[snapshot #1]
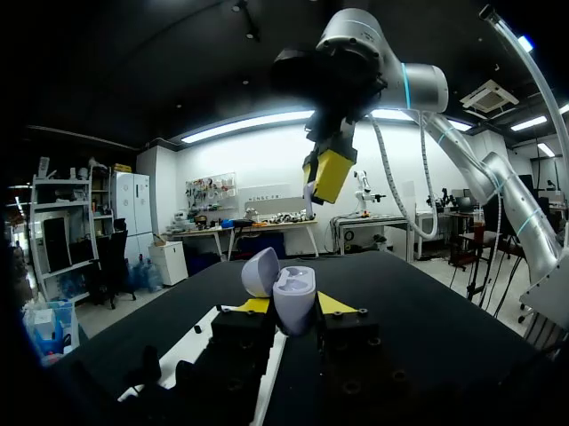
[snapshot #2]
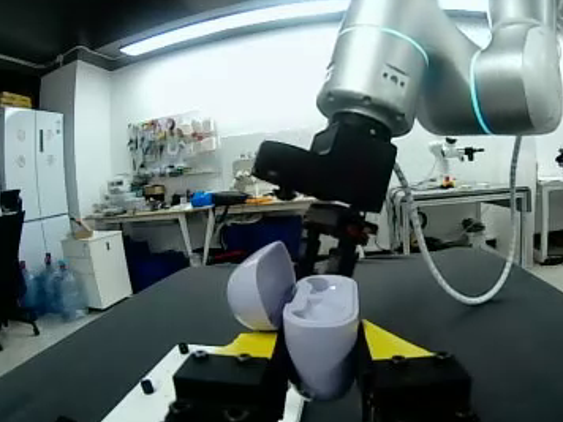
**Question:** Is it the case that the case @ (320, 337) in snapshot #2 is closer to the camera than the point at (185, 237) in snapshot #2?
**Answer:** Yes.

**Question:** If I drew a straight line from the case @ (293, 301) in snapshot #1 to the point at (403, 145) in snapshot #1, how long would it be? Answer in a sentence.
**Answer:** The vector from the case @ (293, 301) in snapshot #1 to the point at (403, 145) in snapshot #1 has a length of 3.72 m.

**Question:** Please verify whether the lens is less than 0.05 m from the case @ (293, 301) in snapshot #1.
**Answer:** No.

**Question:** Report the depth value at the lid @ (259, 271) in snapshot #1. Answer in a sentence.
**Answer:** Measured from the camera, the lid @ (259, 271) in snapshot #1 is 0.10 m away.

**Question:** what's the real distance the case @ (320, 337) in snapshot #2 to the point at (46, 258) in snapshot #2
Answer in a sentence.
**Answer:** Measured in 3D, the distance from the case @ (320, 337) in snapshot #2 to the point at (46, 258) in snapshot #2 is 3.37 m.

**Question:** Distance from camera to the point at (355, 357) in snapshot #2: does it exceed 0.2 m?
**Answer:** No.

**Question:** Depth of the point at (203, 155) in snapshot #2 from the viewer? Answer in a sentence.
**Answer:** The point at (203, 155) in snapshot #2 is at a depth of 3.30 m.

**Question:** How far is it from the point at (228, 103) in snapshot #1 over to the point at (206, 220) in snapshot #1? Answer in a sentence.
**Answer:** The estimated distance from the point at (206, 220) in snapshot #1 to the point at (228, 103) in snapshot #1 is 2.22 m.

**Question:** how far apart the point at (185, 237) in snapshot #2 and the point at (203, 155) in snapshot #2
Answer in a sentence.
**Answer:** The point at (185, 237) in snapshot #2 and the point at (203, 155) in snapshot #2 are 0.91 m apart.

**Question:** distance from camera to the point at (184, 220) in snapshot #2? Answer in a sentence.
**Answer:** The z-distance from the camera to the point at (184, 220) in snapshot #2 is 2.83 m.

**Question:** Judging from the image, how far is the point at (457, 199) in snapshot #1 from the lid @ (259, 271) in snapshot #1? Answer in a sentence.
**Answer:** Measured point to point, the point at (457, 199) in snapshot #1 and the lid @ (259, 271) in snapshot #1 are 3.35 m apart.

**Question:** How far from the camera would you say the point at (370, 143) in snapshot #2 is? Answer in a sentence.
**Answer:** The point at (370, 143) in snapshot #2 has a depth from the camera of 0.27 m.

